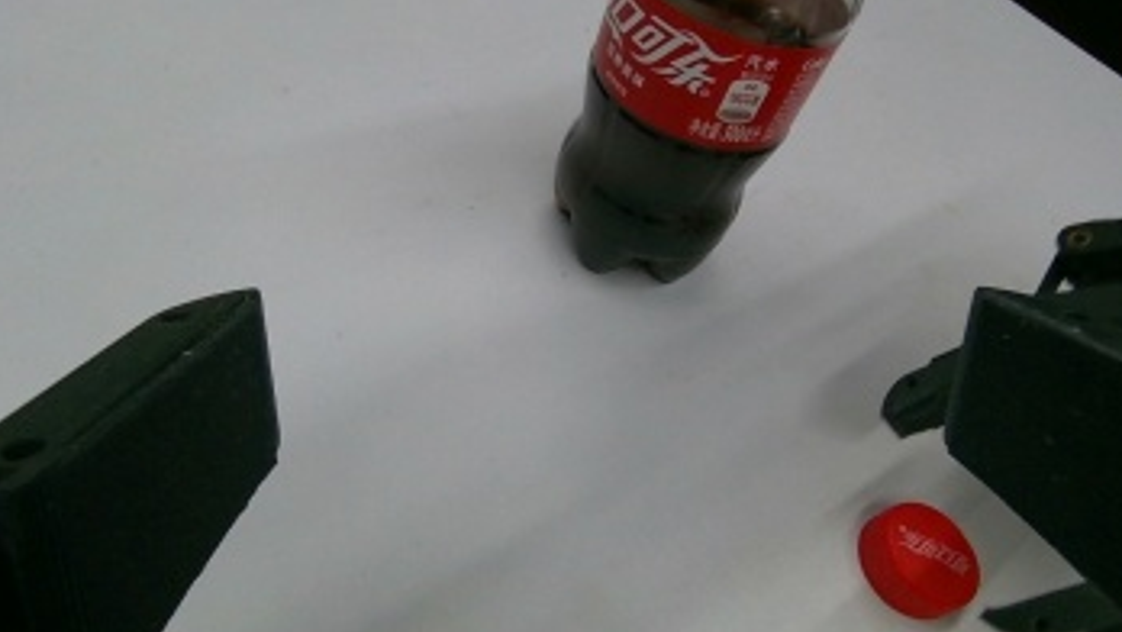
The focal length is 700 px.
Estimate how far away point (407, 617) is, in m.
0.162
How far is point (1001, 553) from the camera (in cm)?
21.1
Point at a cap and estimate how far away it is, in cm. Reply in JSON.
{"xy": [917, 559], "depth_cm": 19.0}
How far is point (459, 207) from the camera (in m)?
0.242
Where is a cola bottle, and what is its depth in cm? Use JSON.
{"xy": [704, 79], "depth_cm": 17.4}
